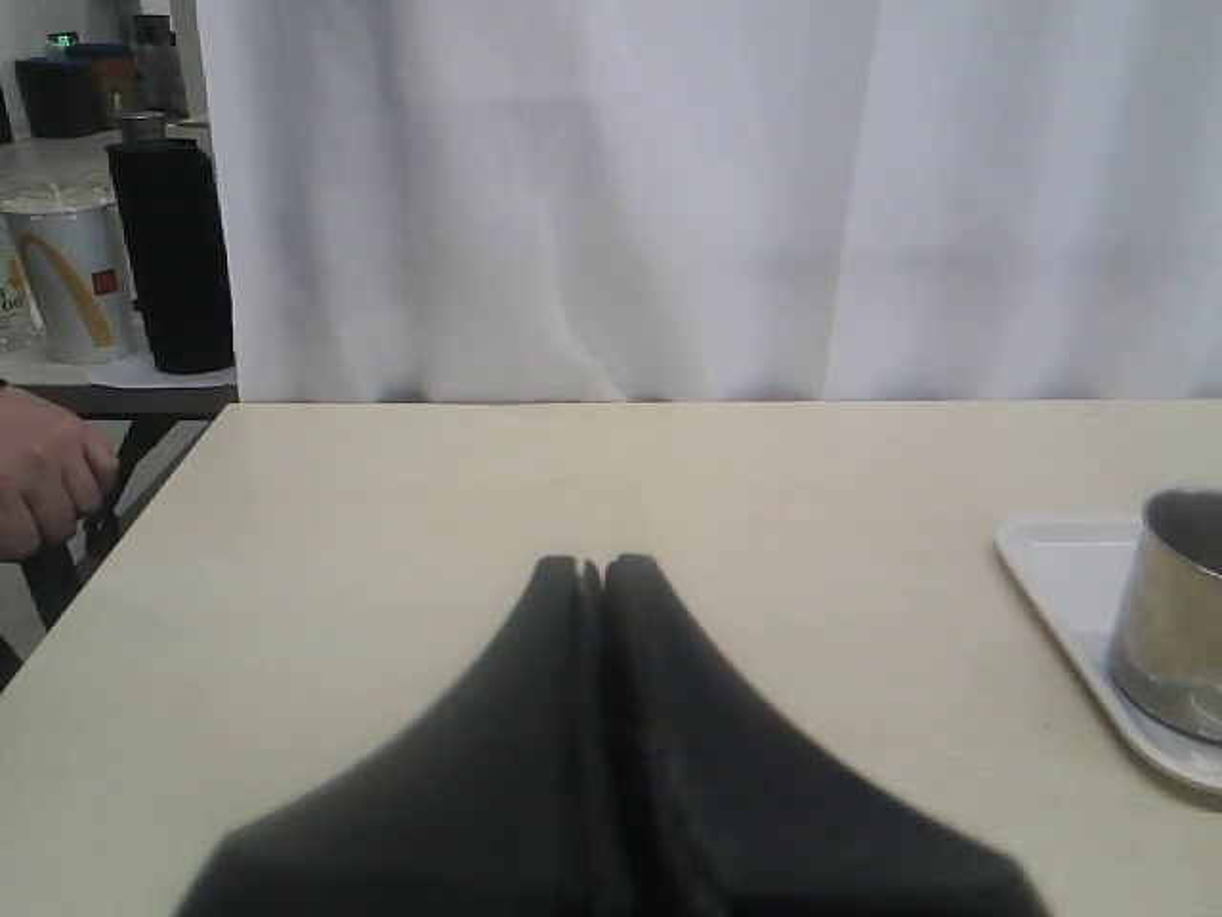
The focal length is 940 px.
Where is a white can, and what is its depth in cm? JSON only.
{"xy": [65, 239], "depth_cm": 82.0}
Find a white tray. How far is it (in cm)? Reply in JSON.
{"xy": [1066, 562], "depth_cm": 50.5}
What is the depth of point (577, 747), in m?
0.074
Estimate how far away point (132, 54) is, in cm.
407.0
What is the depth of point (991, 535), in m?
0.529
